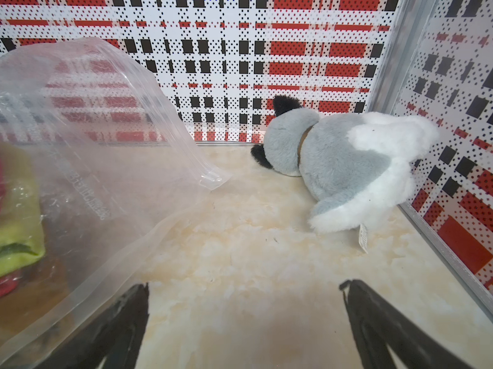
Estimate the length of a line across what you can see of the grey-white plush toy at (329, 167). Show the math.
True span ~ 23.1 cm
Edges: (254, 157), (413, 180)
Apparent span = sqrt((413 - 254)**2 + (180 - 157)**2) = 161 px
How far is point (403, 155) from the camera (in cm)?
20.6
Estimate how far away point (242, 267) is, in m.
0.231
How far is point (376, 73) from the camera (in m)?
0.421
